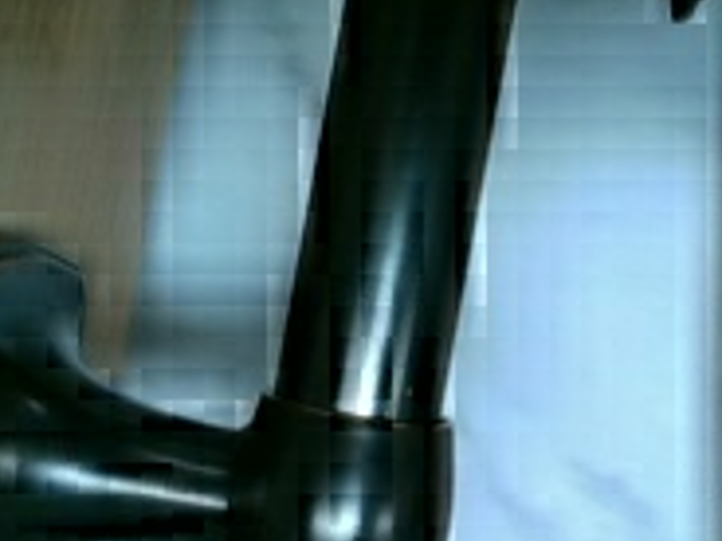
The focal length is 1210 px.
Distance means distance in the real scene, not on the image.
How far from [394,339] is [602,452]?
10.9cm

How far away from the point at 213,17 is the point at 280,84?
18 mm

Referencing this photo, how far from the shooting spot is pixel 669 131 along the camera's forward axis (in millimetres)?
219

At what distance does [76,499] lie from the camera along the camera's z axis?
0.425 feet

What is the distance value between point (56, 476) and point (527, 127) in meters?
0.122

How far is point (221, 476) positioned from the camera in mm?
128

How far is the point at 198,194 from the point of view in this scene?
0.231 metres

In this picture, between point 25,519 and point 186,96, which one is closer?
point 25,519

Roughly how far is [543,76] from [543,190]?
0.070 feet

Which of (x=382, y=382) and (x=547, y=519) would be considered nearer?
(x=382, y=382)

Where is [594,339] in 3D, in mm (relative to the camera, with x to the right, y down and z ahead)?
(43, 13, 222)

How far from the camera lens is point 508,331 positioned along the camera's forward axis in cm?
22.4

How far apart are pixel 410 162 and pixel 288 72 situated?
0.362 ft

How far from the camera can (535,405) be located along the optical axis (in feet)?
0.734

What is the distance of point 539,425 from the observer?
224 millimetres

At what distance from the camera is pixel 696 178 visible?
8.62 inches

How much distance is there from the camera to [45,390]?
132mm

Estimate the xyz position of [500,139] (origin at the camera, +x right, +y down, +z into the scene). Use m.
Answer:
(0.026, -0.025, 0.224)

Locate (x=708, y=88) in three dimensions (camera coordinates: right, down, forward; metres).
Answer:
(0.064, -0.033, 0.218)

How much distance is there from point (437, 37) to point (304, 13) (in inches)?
4.33
